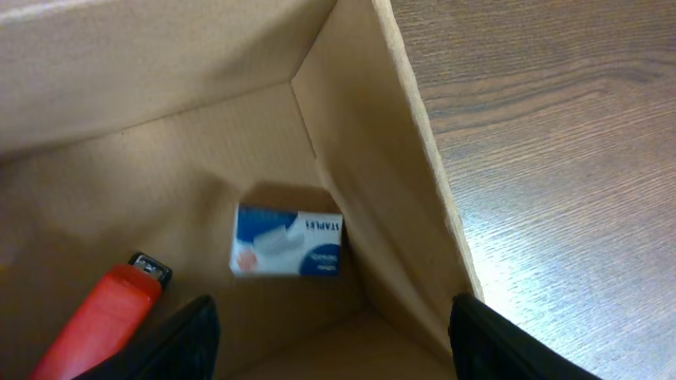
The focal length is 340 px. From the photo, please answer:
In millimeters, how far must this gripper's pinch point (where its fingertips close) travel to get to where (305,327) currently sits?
98

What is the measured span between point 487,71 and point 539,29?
0.054m

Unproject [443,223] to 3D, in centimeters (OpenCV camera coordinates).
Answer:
(2.8, 0.9, 9.3)

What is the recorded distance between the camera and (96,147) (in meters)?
0.155

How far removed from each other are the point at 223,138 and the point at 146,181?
0.134 ft

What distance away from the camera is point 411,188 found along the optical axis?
10.3cm

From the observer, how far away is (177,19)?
86 millimetres

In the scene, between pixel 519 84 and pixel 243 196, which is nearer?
pixel 243 196

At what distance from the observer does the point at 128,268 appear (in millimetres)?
127

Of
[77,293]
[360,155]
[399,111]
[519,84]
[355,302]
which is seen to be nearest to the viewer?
[399,111]

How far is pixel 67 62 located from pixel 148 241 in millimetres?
96

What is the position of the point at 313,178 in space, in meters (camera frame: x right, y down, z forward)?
(-0.014, -0.006, 0.185)

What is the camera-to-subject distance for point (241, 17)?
0.316ft

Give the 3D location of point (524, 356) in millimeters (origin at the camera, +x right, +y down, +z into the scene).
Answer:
(34, 30, 62)

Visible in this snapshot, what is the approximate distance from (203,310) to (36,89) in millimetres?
77

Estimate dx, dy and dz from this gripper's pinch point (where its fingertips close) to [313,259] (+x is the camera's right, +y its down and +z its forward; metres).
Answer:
(-0.012, 0.000, 0.072)

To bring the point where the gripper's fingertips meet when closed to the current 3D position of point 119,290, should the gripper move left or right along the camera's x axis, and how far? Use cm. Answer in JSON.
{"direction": "left", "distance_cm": 7.7}

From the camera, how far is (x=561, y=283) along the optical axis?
0.778 ft

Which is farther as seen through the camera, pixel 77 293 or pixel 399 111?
pixel 77 293

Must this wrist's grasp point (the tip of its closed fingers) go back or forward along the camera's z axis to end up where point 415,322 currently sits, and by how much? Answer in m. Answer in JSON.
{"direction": "forward", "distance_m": 0.043}

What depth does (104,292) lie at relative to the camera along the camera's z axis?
0.393ft

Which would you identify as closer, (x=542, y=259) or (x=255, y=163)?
(x=255, y=163)

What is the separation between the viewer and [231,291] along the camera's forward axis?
17.2 centimetres

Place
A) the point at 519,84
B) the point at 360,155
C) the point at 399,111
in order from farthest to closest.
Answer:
the point at 519,84 > the point at 360,155 > the point at 399,111

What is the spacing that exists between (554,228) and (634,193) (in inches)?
3.31

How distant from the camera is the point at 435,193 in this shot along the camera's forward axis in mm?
92

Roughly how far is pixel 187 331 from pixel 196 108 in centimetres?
12.2
